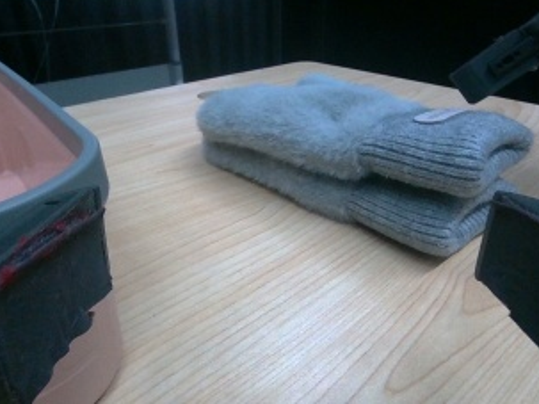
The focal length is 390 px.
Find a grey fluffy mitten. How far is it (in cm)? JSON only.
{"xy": [335, 127], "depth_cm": 23.4}
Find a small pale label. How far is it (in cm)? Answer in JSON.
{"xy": [438, 114], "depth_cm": 20.2}
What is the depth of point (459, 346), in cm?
15.7
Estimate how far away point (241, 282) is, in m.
0.194
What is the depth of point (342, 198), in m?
0.237
